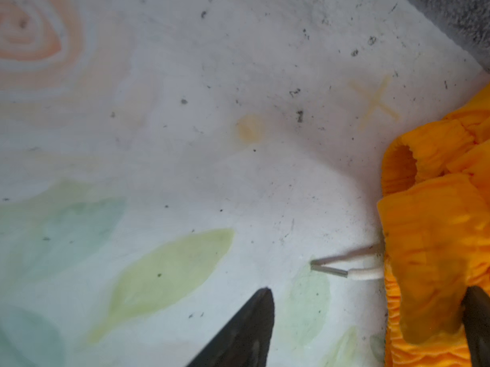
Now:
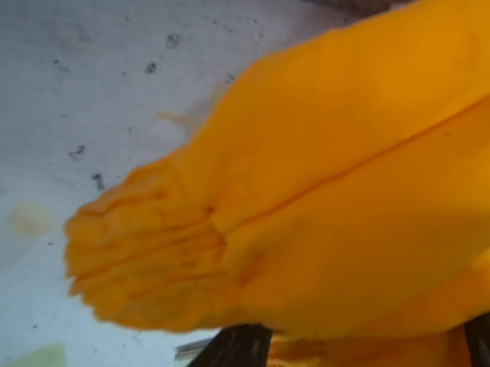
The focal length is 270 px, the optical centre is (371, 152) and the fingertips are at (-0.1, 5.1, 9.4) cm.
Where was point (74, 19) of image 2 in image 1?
[323, 8]
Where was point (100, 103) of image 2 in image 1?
[319, 65]
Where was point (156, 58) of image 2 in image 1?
[359, 48]
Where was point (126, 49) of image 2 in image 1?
[345, 36]
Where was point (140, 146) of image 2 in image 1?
[332, 100]
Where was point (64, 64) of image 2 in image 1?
[308, 33]
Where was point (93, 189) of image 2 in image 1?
[295, 120]
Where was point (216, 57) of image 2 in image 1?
[392, 58]
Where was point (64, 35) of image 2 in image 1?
[314, 16]
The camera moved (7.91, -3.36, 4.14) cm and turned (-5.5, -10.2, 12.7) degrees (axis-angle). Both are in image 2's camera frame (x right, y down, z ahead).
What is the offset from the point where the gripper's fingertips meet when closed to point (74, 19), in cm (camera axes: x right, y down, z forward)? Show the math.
Same point in image 1: (323, 8)
Lens distortion: small
Without the rotation = (323, 8) rotated by (5.5, 10.2, -12.7) degrees = (336, -13)
Parallax in x = 336 - 74 = 262 px
Pixels from centre = 336 - 371 = -35 px
Depth = (focal length * move right - pixels from centre * move ahead) / parallax = (270 * 7.91 - (-35) * 4.14) / 262 = (2135.7 - (-144.9)) / 262 = 2280.6 / 262 = 8.7 cm
Right of the camera ~ -9.6 cm
Down from the camera ~ -4.0 cm
Offset = (right, down, depth) - fingertips = (-9.6, -4.0, 8.7) - (-0.1, 5.1, 9.4) = (-9.5, -9.1, -0.7) cm
Is that point where the fingertips would close? no
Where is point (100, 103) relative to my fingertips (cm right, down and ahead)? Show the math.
Same point in image 1: (319, 65)
Lens distortion: small
Without the rotation = (319, 65) rotated by (5.5, 10.2, -12.7) degrees = (346, 47)
Parallax in x = 346 - 100 = 246 px
Pixels from centre = 346 - 371 = -25 px
Depth = (focal length * move right - pixels from centre * move ahead) / parallax = (270 * 7.91 - (-25) * 4.14) / 246 = (2135.7 - (-103.5)) / 246 = 2239.2 / 246 = 9.1 cm
Right of the camera = (x - centre x) * depth / focal length = (100 - 371) * 9.1 / 270 = -9.1 cm
Down from the camera = (y - centre y) * depth / focal length = (103 - 152) * 9.1 / 270 = -1.7 cm
Offset = (right, down, depth) - fingertips = (-9.1, -1.7, 9.1) - (-0.1, 5.1, 9.4) = (-9.0, -6.8, -0.3) cm
Is that point where the fingertips would close? no
